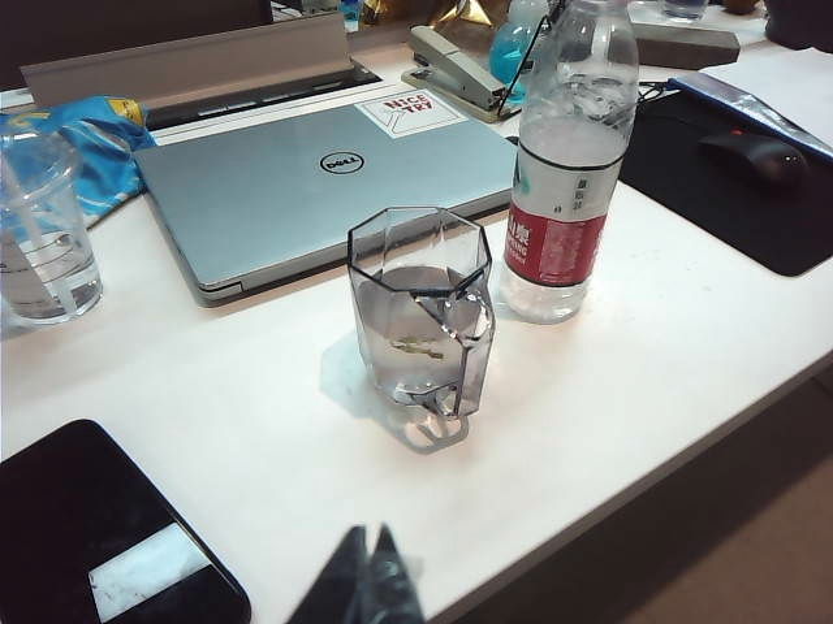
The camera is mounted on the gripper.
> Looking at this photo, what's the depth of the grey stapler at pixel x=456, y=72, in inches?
Roughly 26.5 in.
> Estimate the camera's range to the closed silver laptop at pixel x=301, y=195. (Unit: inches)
Roughly 19.7 in.
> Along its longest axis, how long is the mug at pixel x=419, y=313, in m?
Roughly 0.119 m.
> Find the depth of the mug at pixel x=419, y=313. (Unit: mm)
Roughly 296 mm.
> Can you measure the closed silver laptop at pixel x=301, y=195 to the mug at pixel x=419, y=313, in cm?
Roughly 25.0 cm.
